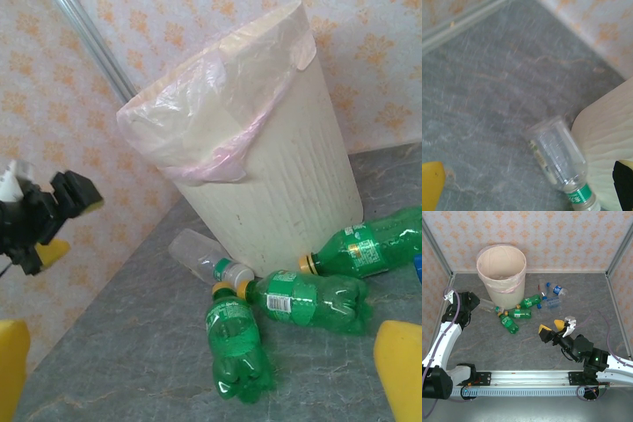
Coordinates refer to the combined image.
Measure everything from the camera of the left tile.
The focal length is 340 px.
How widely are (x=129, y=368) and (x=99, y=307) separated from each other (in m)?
0.217

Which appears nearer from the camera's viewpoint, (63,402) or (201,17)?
(63,402)

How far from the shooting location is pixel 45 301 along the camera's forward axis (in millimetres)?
723

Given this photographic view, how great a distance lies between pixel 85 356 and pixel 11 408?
55.9cm

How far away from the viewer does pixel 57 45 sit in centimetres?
77.7

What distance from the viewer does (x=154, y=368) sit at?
47.9 centimetres

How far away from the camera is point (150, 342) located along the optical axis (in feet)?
1.725

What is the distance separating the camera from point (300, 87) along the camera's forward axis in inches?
14.45

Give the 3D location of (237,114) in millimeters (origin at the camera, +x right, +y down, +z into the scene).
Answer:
(26, -96, 343)

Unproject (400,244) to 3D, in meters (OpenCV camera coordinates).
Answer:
(0.207, 0.037, 0.379)

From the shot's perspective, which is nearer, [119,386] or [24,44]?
[119,386]

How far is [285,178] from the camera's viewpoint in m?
0.397

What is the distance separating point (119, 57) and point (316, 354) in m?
0.797

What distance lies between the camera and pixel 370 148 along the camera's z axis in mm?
646

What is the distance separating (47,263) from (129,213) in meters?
0.431

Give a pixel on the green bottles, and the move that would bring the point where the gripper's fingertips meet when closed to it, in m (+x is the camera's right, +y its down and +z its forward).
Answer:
[238, 348], offset (0.031, 0.111, 0.274)

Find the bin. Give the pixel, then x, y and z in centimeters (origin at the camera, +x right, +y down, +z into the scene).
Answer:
(260, 167), at (5.5, -4.8, 38.4)

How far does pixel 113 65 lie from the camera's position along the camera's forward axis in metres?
0.857

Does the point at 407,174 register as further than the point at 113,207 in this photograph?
No
